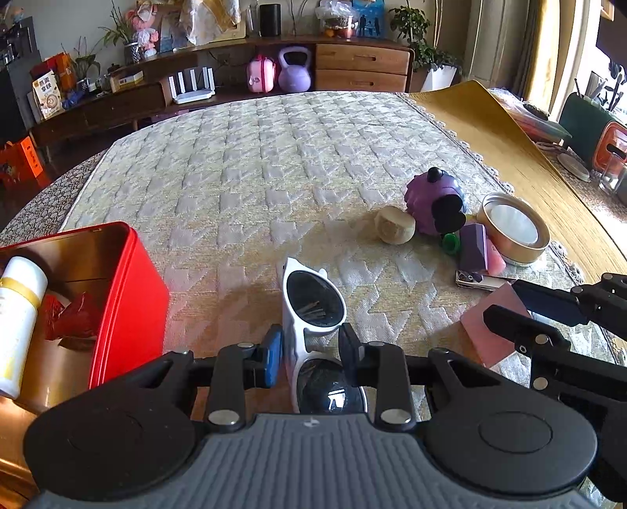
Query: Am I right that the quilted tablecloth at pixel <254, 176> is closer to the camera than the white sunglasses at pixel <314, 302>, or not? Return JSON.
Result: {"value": false}
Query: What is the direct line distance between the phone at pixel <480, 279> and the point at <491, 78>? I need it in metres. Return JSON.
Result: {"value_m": 1.674}
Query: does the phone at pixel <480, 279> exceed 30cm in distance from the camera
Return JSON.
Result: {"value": false}
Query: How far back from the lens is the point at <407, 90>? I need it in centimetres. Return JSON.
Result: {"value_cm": 134.3}
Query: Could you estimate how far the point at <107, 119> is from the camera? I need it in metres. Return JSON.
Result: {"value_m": 1.282}
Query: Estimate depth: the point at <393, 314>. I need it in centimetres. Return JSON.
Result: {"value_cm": 18.1}
